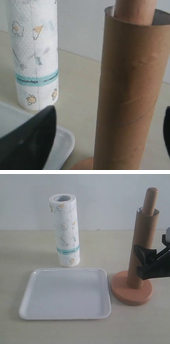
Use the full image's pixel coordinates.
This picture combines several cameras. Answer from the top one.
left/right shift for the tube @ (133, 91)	Right by 1.5 centimeters
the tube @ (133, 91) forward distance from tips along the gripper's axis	1.8 centimeters
